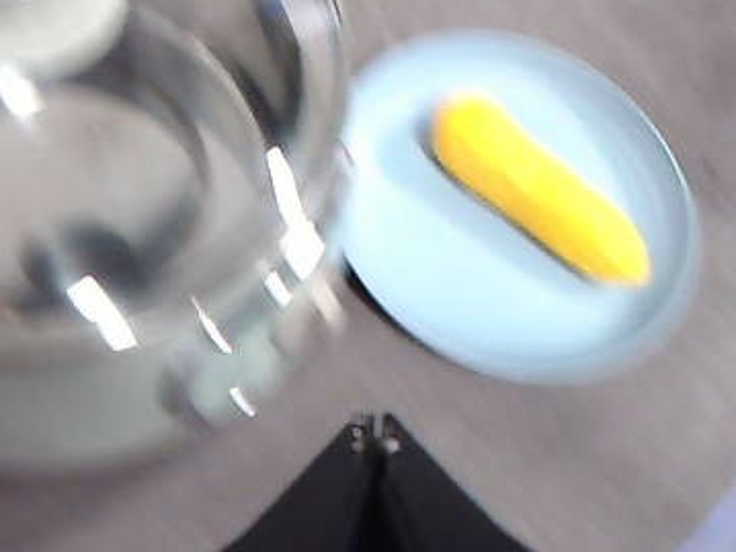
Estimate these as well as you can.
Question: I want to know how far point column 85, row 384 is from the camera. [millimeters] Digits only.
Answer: 317

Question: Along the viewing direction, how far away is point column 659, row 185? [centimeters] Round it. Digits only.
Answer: 51

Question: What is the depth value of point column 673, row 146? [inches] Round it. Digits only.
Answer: 21

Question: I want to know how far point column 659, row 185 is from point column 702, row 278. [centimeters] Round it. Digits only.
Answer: 6

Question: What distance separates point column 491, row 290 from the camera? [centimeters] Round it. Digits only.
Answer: 48

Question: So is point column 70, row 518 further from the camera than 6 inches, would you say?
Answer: yes

